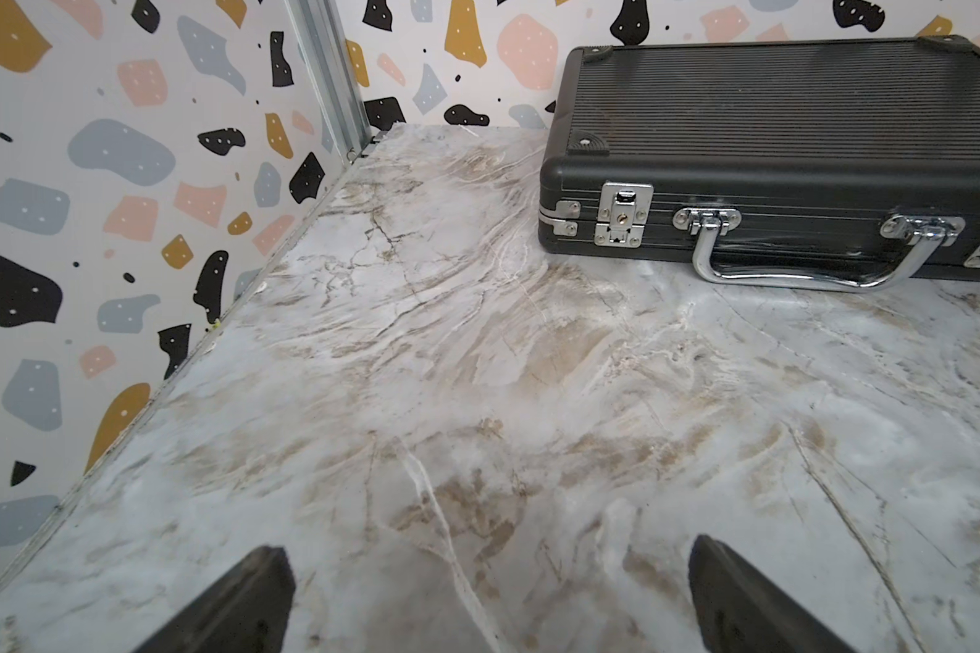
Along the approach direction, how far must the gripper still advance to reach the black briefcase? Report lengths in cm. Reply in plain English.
The black briefcase is 16.5 cm ahead.

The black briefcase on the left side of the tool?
No

